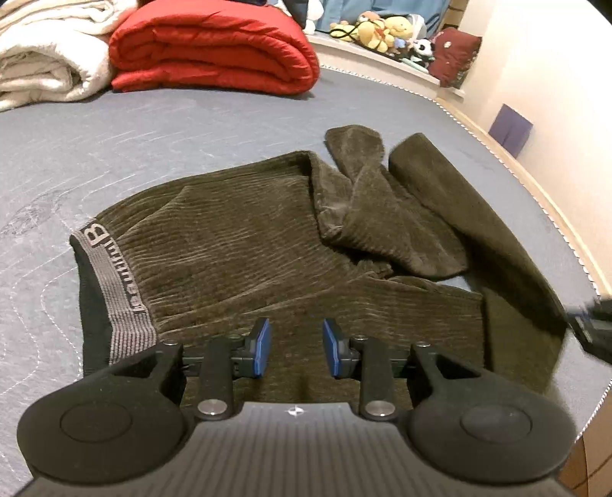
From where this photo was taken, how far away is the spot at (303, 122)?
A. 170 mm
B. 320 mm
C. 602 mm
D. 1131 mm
C. 602 mm
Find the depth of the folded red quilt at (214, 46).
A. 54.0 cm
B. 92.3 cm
A. 54.0 cm
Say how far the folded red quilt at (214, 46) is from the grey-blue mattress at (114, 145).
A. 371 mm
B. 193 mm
A. 371 mm
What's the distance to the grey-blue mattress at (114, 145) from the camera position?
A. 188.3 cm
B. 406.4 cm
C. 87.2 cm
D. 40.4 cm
D. 40.4 cm
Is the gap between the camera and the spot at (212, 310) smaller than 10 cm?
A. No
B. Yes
A. No
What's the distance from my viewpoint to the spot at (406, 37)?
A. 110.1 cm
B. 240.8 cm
A. 110.1 cm
